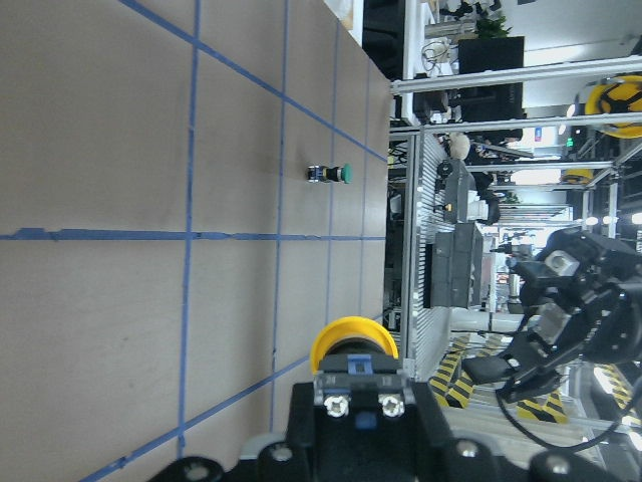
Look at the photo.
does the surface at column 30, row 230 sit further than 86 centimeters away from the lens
no

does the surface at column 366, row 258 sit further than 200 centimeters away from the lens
no

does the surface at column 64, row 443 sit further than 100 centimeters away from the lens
no

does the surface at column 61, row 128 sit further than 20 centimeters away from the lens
yes

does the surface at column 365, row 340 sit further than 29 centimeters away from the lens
no

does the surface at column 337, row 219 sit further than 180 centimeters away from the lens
no

